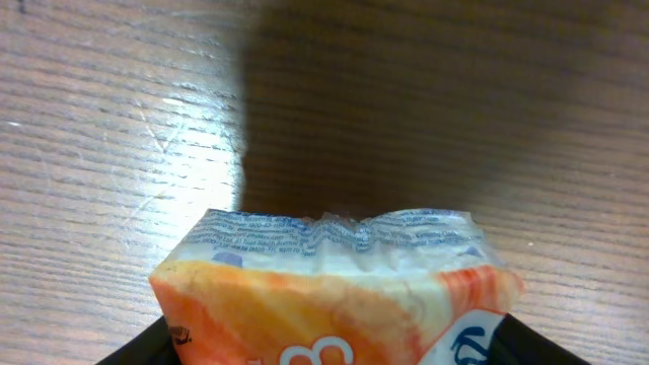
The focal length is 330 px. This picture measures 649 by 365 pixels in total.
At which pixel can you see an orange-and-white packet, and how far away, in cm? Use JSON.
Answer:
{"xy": [325, 294], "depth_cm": 6.4}

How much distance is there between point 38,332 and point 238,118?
0.412 ft

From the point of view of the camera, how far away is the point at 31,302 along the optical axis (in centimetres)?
12.1

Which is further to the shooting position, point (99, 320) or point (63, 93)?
point (99, 320)

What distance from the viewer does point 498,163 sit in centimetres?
9.6

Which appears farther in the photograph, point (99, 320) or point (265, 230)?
point (99, 320)

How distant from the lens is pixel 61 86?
85mm

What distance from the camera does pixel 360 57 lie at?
0.082 metres

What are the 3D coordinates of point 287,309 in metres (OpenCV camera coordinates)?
(-0.007, 0.025, 0.064)

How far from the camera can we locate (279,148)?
0.306ft

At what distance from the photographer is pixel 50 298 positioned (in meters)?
0.120

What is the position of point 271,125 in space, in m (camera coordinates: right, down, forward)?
(-0.014, -0.015, 0.090)

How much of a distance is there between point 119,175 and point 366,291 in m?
0.079

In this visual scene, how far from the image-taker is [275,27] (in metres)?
0.079

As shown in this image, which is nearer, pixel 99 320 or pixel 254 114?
pixel 254 114

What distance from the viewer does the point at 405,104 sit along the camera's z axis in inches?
3.46

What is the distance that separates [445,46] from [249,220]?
0.222 feet
